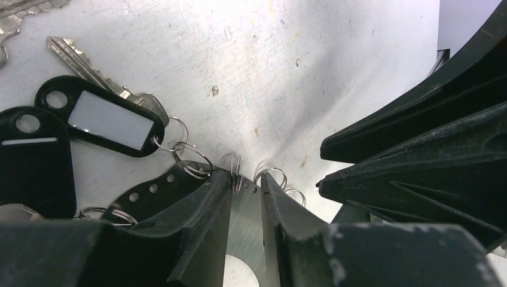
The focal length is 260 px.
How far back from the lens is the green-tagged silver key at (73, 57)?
3.7 inches.
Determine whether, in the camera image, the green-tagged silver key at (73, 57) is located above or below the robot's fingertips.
Above.
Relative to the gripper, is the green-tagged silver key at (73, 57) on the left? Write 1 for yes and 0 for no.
1
